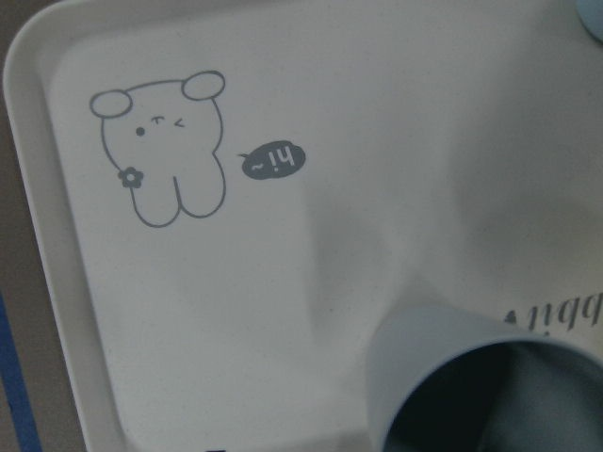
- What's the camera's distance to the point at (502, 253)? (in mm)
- Its depth is about 196 mm.
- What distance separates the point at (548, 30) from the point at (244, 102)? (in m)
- approx 0.14 m
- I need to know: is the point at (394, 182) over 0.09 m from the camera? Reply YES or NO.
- YES
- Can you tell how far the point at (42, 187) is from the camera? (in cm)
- 19 cm from the camera.
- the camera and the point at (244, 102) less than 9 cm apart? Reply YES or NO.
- NO
